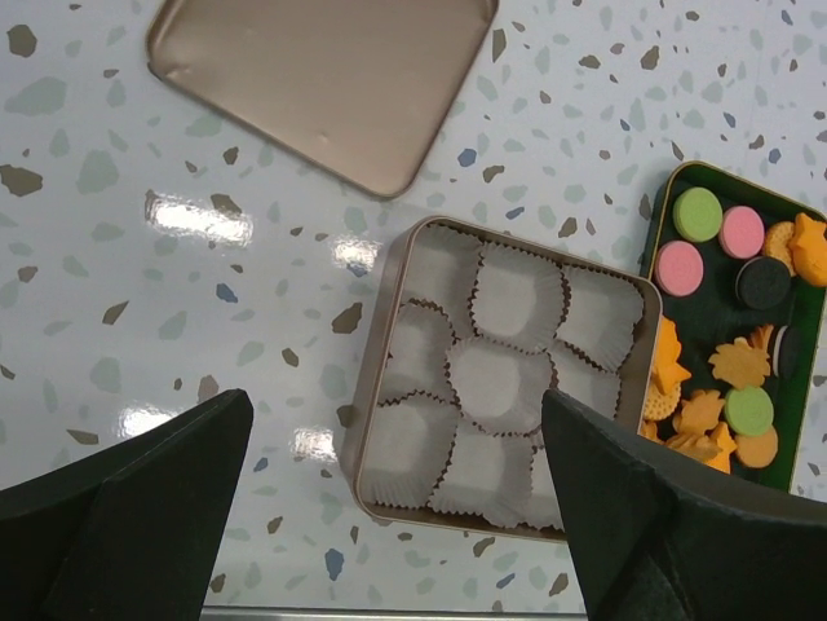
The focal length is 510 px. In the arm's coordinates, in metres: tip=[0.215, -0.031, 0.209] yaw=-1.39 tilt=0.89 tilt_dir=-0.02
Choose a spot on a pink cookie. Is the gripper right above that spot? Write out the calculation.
Pink cookie: pixel (679, 268)
Spot straight below the gripper: (332, 358)
Gap right in the picture ≈ 0.273 m
Gap up in the picture ≈ 0.071 m
Picture right, in the arm's axes = (cos(yaw), sin(yaw)) = (cos(-1.39), sin(-1.39)) = (0.180, -0.984)
Picture up, in the arm's axes = (-sin(yaw), cos(yaw)) = (0.984, 0.180)
Move = gap right · picture right + gap up · picture up = 0.273 · (0.180, -0.984) + 0.071 · (0.984, 0.180) = (0.119, -0.256) m
Target = tip + move = (0.215, -0.031) + (0.119, -0.256) = (0.334, -0.287) m
Length of the move = √(0.119² + (-0.256)²) = 0.282 m
Lined up (within 0.02 m)? 0.282 ≥ 0.02, so no
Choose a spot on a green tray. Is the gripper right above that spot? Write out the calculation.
Green tray: pixel (711, 317)
Spot straight below the gripper: (332, 358)
Gap right in the picture ≈ 0.314 m
Gap up in the picture ≈ 0.032 m
Picture right, in the arm's axes = (cos(yaw), sin(yaw)) = (cos(-1.39), sin(-1.39)) = (0.180, -0.984)
Picture up, in the arm's axes = (-sin(yaw), cos(yaw)) = (0.984, 0.180)
Move = gap right · picture right + gap up · picture up = 0.314 · (0.180, -0.984) + 0.032 · (0.984, 0.180) = (0.088, -0.303) m
Target = tip + move = (0.215, -0.031) + (0.088, -0.303) = (0.303, -0.334) m
Length of the move = √(0.088² + (-0.303)²) = 0.316 m
Lined up (within 0.02 m)? 0.316 ≥ 0.02, so no
